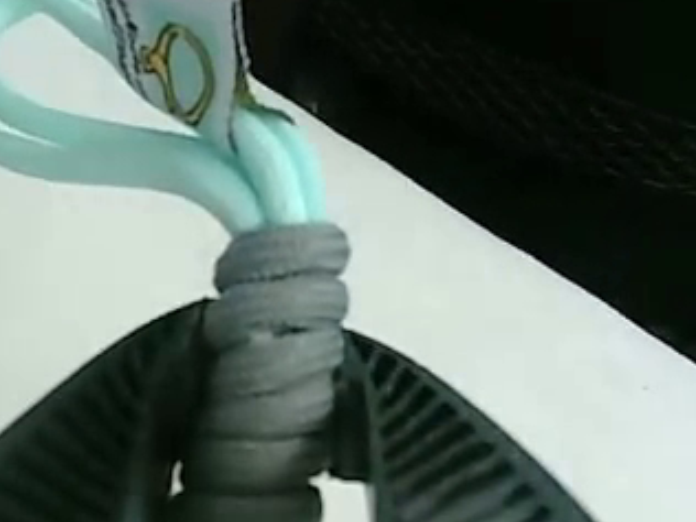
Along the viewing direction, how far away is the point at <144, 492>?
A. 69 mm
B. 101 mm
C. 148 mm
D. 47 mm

B

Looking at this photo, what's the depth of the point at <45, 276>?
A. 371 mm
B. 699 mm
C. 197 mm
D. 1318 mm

A

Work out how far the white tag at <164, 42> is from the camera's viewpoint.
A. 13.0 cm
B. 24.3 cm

A

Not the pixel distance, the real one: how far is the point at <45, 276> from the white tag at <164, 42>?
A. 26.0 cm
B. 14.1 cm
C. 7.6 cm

A

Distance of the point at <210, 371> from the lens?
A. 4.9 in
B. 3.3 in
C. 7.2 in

A

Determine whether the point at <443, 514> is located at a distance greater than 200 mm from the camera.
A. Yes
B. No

B

